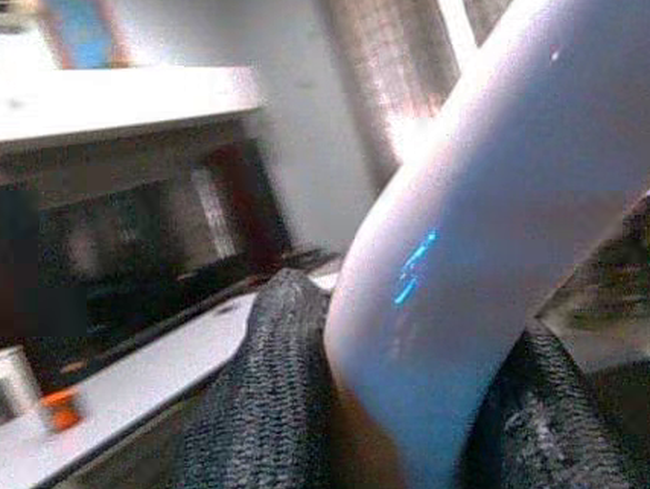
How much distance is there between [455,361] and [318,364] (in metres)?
0.015

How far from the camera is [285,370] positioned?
2.62 inches

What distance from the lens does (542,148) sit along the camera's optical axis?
62 millimetres

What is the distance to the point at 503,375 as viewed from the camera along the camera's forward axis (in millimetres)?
68

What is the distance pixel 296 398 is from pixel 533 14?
0.153ft

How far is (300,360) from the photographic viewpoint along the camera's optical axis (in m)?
0.069

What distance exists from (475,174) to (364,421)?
0.030m

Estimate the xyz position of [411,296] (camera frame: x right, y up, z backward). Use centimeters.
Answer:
(0.9, -0.5, -6.5)

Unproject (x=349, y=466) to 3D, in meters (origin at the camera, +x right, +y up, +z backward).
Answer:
(0.003, -0.026, -0.072)

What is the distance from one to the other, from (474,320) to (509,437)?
0.012 meters

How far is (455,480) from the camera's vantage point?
71 mm

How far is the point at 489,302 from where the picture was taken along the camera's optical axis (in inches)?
2.56

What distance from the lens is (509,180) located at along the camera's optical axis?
0.204 ft

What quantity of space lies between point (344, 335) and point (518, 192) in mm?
24

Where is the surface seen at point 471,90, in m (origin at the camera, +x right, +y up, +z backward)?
(0.016, 0.017, -0.067)

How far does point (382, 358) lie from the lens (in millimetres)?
67

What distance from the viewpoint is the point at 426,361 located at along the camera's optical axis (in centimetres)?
6.7
